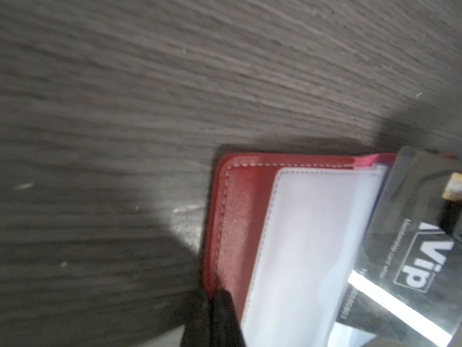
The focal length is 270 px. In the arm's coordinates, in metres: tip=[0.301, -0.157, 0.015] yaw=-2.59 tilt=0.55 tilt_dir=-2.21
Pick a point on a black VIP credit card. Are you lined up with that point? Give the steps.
Black VIP credit card: at (415, 279)
Where the gripper would land: (203, 312)
Gap right in the image ~ 0.092 m
Gap up in the image ~ -0.006 m, after correcting for the viewing angle (in raw pixels, the point is above the landing spot)
Image right, in the arm's axes = (cos(yaw), sin(yaw)) = (cos(-2.59), sin(-2.59)) = (-0.852, -0.524)
Image up, in the arm's axes = (-sin(yaw), cos(yaw)) = (0.524, -0.852)
Move = gap right * image right + gap up * image up = 0.092 * (-0.852, -0.524) + (-0.006) * (0.524, -0.852) = (-0.082, -0.043) m
Goal = tip + move = (0.301, -0.157) + (-0.082, -0.043) = (0.219, -0.200) m
Distance to move = sqrt((-0.082)**2 + (-0.043)**2) = 0.093 m
Lined up (within 0.02 m)? 0.093 >= 0.02, so no
